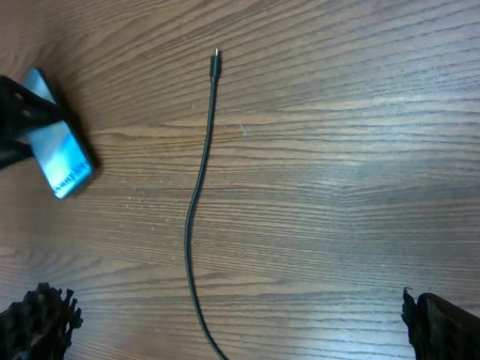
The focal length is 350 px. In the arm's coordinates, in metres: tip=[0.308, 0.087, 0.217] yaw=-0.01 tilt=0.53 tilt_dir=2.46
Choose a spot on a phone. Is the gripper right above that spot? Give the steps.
Phone: at (67, 167)
Where the gripper would land: (356, 197)
Offset right in the image ≈ -0.332 m
Offset up in the image ≈ 0.016 m
Image right, in the arm's axes = (cos(yaw), sin(yaw)) = (cos(-0.01), sin(-0.01)) = (1.000, -0.010)
Image up, in the arm's axes = (-sin(yaw), cos(yaw)) = (0.010, 1.000)
Move = offset right * image right + offset up * image up = -0.332 * (1.000, -0.010) + 0.016 * (0.010, 1.000) = (-0.332, 0.019) m
New position = tip + move = (0.308, 0.087) + (-0.332, 0.019) = (-0.024, 0.106) m
Length of the move = sqrt((-0.332)^2 + 0.019^2) = 0.333 m
Lined up (within 0.02 m)? 0.333 >= 0.02, so no
